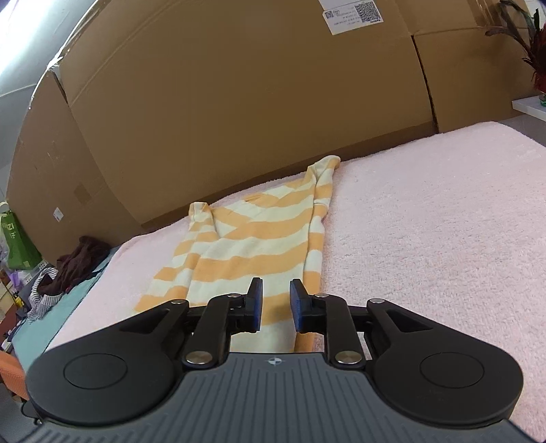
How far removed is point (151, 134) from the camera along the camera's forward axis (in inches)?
16.38

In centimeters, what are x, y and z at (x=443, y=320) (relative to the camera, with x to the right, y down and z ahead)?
(9.1, 5.3, 10.7)

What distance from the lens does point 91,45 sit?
0.318m

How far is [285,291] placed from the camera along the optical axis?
0.571 feet

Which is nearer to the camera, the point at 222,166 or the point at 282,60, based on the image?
the point at 282,60

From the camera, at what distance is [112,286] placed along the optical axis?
1.237 ft

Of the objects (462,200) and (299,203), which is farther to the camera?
(299,203)

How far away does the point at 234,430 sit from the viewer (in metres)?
0.035

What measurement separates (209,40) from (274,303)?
0.375 m

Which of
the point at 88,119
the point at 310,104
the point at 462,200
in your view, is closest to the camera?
the point at 462,200

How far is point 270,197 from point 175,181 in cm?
22.9

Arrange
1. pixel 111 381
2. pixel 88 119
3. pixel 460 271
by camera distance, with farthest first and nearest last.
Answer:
pixel 88 119 → pixel 460 271 → pixel 111 381

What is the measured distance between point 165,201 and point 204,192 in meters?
0.103

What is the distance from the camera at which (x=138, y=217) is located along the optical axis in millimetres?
549

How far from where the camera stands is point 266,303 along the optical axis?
0.563 feet

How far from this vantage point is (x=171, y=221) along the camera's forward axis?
535mm

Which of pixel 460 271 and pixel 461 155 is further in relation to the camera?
pixel 461 155

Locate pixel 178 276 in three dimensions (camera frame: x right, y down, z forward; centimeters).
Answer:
(-10.6, 6.0, 25.9)

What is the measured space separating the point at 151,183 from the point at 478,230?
1.762 ft

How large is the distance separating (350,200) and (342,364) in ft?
0.737

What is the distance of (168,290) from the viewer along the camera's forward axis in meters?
0.254

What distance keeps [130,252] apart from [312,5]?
0.564 m

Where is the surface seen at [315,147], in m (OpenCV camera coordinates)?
(0.064, -0.119, 0.387)
